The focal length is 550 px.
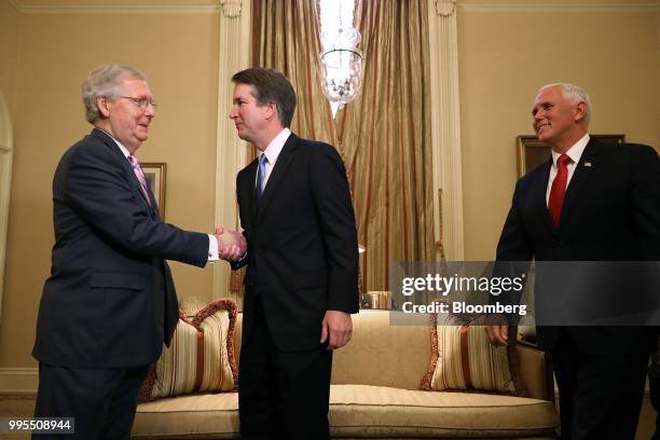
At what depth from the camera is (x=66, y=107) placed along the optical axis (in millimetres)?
4957

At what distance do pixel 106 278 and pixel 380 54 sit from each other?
152 inches

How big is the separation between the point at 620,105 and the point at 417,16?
1.96 metres

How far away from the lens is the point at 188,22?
5.02 meters

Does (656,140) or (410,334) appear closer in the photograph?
(410,334)

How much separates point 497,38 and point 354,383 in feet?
11.5

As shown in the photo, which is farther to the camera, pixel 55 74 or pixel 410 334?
pixel 55 74

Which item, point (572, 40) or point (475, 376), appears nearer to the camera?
point (475, 376)

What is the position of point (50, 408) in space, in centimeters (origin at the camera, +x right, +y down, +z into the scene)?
(-77, 52, 152)

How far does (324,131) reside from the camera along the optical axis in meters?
4.86

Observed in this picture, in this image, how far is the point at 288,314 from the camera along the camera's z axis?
1.65 meters

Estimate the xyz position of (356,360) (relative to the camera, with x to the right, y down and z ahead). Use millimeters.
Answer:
(140, 747, 2941)

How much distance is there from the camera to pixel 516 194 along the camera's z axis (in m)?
2.18

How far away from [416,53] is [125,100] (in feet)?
11.9

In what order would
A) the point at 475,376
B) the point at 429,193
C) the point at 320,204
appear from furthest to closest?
the point at 429,193
the point at 475,376
the point at 320,204

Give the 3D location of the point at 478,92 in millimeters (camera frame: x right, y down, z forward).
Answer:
(1319, -1137, 4934)

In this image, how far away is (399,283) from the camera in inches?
179

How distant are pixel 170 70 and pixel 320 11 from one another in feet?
4.74

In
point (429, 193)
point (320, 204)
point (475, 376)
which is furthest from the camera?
point (429, 193)

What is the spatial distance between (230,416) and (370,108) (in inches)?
126

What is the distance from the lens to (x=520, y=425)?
240cm

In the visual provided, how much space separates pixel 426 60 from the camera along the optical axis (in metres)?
4.91

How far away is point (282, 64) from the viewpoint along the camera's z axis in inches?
192
